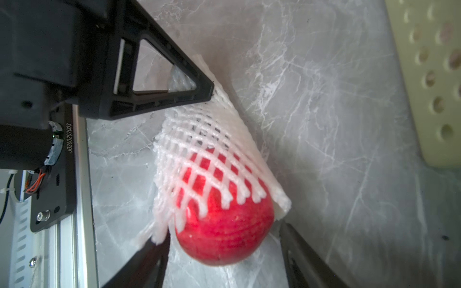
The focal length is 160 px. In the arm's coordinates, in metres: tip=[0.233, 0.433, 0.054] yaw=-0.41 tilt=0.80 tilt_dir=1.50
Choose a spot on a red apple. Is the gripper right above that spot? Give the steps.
Red apple: at (224, 237)
Where the gripper would land: (226, 232)
Error right in the image ≈ 0.005 m
Error up in the image ≈ 0.001 m
Image right, in the arm's axes = (cos(yaw), sin(yaw)) = (cos(-0.41), sin(-0.41)) = (0.917, -0.399)
Image up, in the arm's axes = (-sin(yaw), cos(yaw)) = (0.399, 0.917)
Move = error right * image right + error up * image up = 0.005 * (0.917, -0.399) + 0.001 * (0.399, 0.917) = (0.005, -0.001) m
New position = tip + move = (0.233, 0.433) + (0.005, -0.001) = (0.238, 0.432) m
Length of the move = sqrt(0.005^2 + (-0.001)^2) = 0.005 m
Lined up (within 0.02 m)? 0.005 < 0.02, so yes
